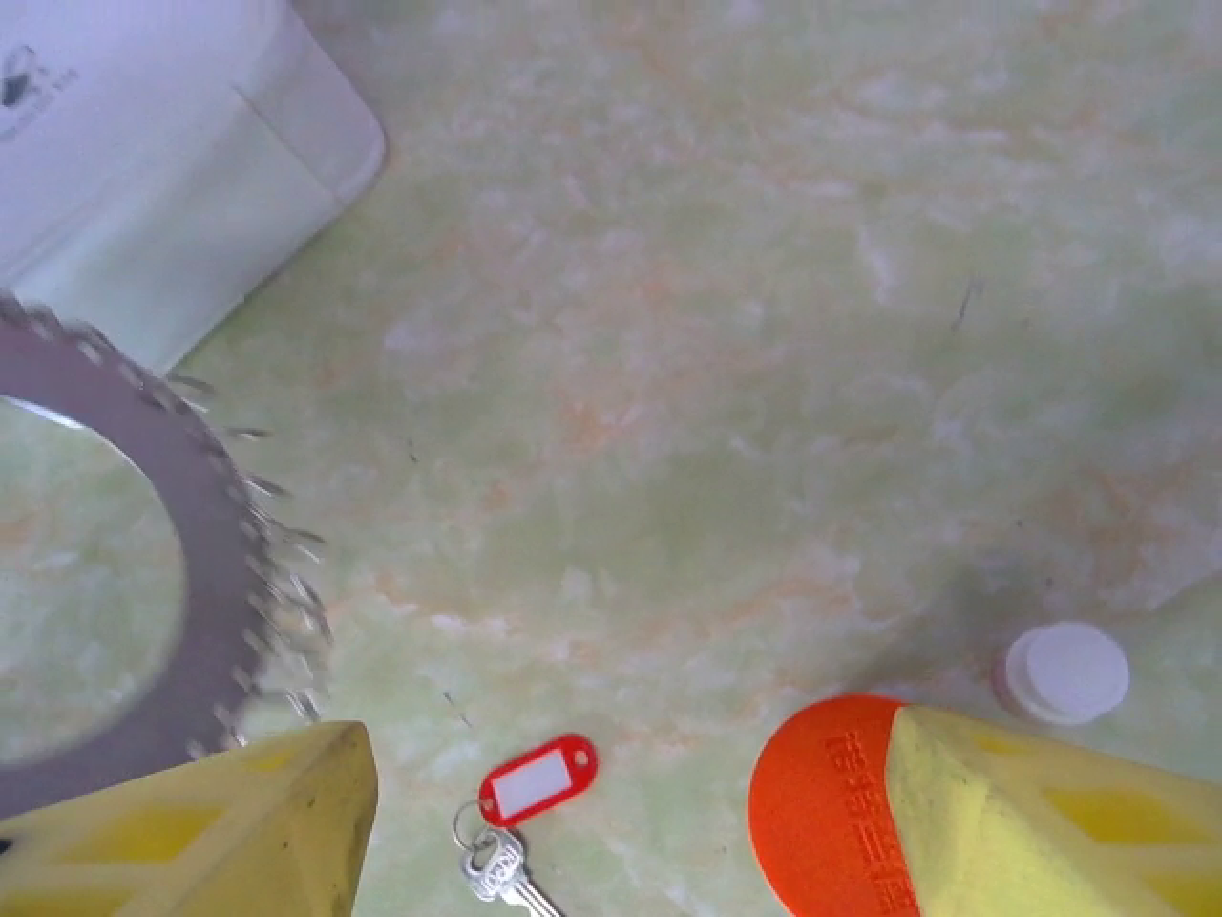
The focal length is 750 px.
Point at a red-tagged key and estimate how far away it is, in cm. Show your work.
Pixel: (548, 774)
Opposite edges: (481, 809), (594, 752)
Apparent span = √((594 - 481)² + (809 - 752)²) = 127 px
Actual span ≈ 4.9 cm
Distance from the camera = focal length · actual span / apparent span = 750 · 4.9 / 127 = 28.9 cm
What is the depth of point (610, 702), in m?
0.286
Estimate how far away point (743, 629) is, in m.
0.282
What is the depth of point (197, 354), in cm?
41.1
